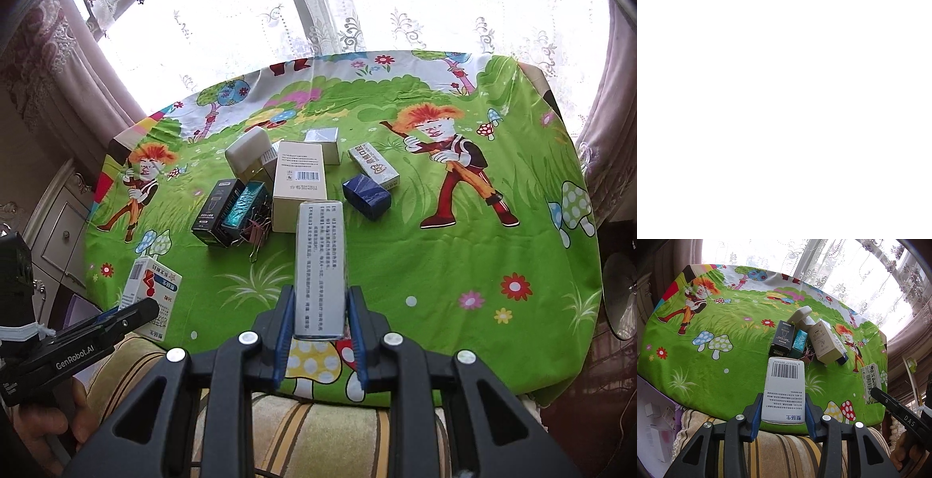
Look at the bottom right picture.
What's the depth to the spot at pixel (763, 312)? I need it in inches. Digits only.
12.4

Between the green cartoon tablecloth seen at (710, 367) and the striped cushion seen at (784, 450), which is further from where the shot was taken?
green cartoon tablecloth

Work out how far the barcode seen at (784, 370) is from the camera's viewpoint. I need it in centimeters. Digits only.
11.1

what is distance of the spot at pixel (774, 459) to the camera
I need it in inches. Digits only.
4.0

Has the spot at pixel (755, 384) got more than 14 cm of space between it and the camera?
yep

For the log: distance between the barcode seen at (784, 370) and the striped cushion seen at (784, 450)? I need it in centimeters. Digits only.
10.7

